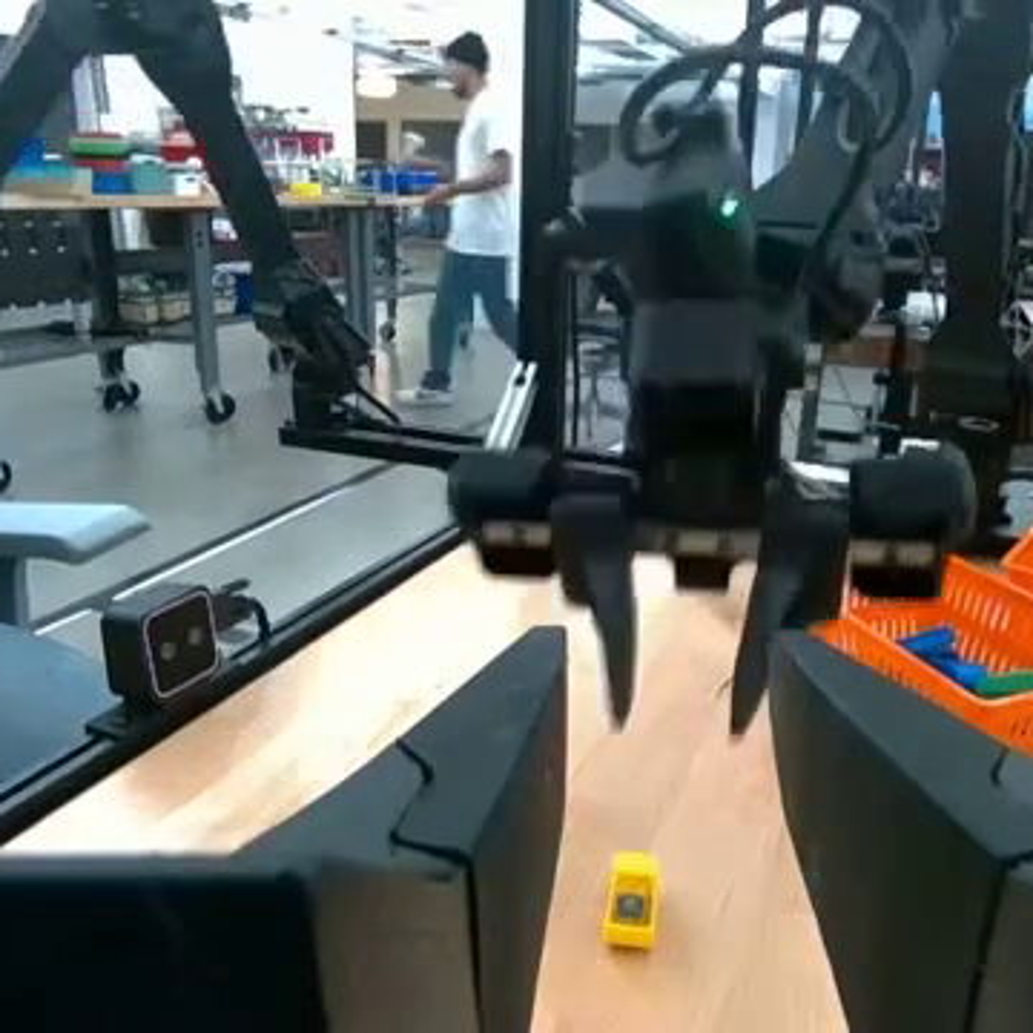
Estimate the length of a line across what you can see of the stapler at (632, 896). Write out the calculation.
Real size: about 3.2 cm
Edge pixels: (629, 947), (636, 850)
Size in the image = sqrt((636 - 629)^2 + (947 - 850)^2) = 97 px
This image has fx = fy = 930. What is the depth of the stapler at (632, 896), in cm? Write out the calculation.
Depth = focal length * real size / size in the image = 930 * 3.2 / 97 = 30.7 cm
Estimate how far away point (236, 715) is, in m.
0.45
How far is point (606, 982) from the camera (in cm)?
30.4
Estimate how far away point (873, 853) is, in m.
0.08
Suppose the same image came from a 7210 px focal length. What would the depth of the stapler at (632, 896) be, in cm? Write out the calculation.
Depth = focal length * real size / size in the image = 7210 * 3.2 / 97 = 237.9 cm
